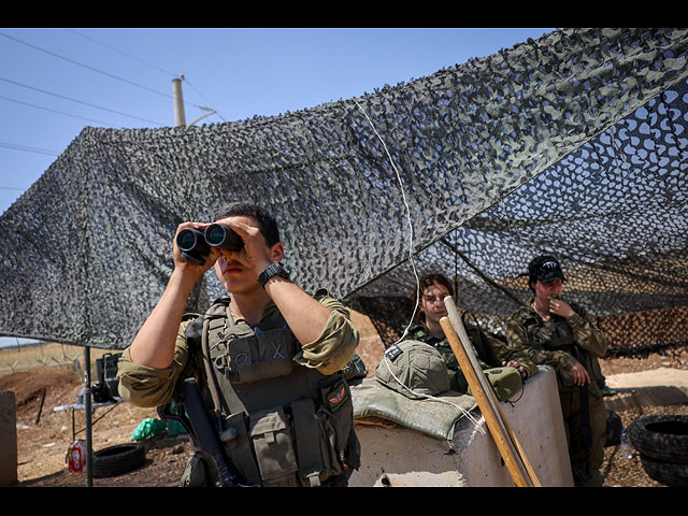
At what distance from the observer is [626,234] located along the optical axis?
3.81 m

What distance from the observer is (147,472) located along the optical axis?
17.9 ft

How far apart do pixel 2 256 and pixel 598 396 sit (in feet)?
16.5

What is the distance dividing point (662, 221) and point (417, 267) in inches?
85.2

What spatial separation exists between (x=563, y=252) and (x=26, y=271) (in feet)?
15.6

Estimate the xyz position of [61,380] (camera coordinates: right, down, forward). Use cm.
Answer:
(-753, 326, 1305)

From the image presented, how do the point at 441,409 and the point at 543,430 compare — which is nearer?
the point at 441,409

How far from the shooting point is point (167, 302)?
1.36 m

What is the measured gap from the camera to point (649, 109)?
8.88 ft

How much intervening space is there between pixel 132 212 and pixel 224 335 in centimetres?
281

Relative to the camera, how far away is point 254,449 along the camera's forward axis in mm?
1417

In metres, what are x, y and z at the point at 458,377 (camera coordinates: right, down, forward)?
(0.68, 0.72, 2.92)

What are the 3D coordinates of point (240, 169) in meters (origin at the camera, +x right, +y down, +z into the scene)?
(-0.76, -0.65, 3.61)

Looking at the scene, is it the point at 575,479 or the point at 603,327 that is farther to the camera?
the point at 603,327

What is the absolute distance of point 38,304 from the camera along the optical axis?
14.3 feet

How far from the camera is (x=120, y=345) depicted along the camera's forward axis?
150 inches

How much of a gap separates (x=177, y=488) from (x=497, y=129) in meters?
2.47

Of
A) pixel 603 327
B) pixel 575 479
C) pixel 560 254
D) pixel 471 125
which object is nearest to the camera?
pixel 471 125

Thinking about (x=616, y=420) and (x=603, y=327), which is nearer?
(x=616, y=420)

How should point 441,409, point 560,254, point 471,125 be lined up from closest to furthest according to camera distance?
point 441,409 → point 471,125 → point 560,254

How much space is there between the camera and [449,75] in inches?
113

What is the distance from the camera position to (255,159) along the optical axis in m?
3.54

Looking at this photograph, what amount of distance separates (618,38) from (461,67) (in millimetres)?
796
